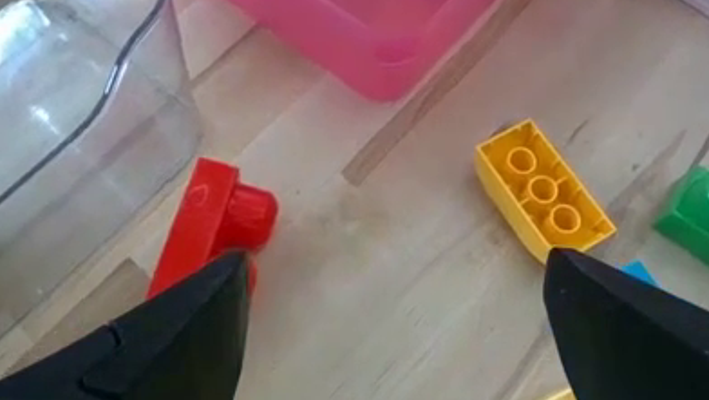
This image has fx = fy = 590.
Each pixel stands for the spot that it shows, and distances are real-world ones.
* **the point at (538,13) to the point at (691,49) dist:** 0.085 m.
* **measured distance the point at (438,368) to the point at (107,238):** 0.161 m.
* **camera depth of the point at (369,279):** 0.268 m.
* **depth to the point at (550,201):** 0.261 m.
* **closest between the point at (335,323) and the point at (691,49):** The point at (335,323).
